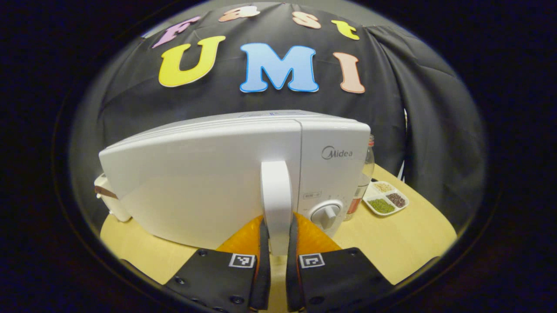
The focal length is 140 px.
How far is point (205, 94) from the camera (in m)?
0.498
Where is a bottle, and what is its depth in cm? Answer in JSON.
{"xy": [363, 178], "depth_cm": 21.7}
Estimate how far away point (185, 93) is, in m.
0.459
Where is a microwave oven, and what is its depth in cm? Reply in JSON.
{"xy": [226, 174], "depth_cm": 11.4}
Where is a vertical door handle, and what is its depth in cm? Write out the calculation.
Pixel: (276, 200)
Edges: (263, 208), (292, 207)
Apparent span = √((292 − 263)² + (208 − 207)²) = 29 px
Physical span ≈ 2.1 cm
Depth = focal length × physical span / apparent span = 140 × 2.1 / 29 = 10.1 cm
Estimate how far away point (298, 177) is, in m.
0.123
